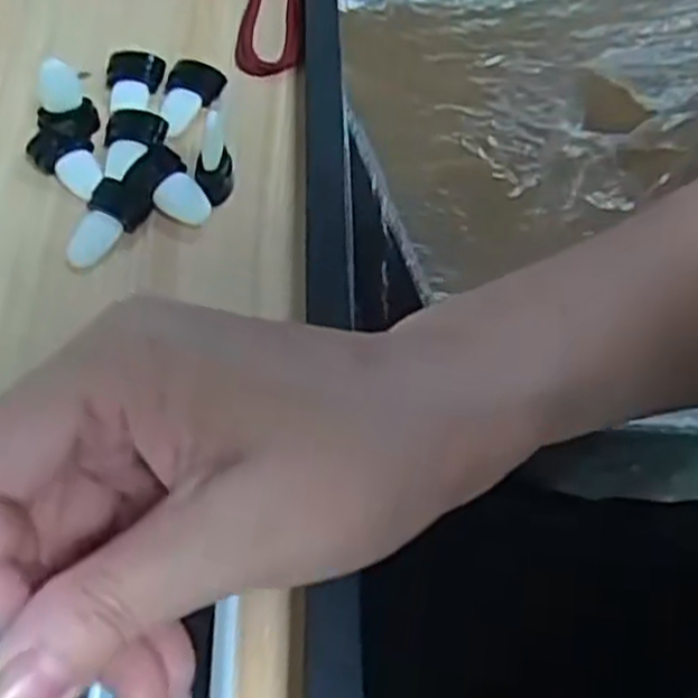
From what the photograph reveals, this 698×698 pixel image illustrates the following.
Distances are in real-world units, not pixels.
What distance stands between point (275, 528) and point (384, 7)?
1.888 feet

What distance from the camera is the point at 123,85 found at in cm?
51.1

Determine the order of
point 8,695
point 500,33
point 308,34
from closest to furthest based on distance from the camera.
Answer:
point 8,695 < point 308,34 < point 500,33

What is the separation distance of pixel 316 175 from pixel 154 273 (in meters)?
0.102

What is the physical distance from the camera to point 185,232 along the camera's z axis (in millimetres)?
465

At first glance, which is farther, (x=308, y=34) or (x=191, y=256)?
(x=308, y=34)

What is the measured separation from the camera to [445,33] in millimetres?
698

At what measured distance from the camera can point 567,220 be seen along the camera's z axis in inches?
31.87

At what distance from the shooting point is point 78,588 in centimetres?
17.8

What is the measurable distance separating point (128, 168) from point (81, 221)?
0.042 meters

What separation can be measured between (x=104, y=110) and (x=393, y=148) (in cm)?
32.0

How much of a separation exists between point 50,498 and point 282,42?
408mm

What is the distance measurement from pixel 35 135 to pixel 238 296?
161 millimetres

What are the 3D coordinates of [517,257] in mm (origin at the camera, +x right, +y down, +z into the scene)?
(156, -86, 828)

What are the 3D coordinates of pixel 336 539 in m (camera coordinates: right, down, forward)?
(-0.003, 0.040, 0.186)

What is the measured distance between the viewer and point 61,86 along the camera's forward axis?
480 mm

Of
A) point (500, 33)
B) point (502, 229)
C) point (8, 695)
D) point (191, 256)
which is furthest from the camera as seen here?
point (502, 229)

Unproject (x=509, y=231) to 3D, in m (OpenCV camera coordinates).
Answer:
(0.145, -0.107, 0.807)

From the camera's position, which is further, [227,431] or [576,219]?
[576,219]

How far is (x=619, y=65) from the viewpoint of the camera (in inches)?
28.97

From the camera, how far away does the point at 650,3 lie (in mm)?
718

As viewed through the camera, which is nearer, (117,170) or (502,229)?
(117,170)

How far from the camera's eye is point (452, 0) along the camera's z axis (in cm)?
68.0
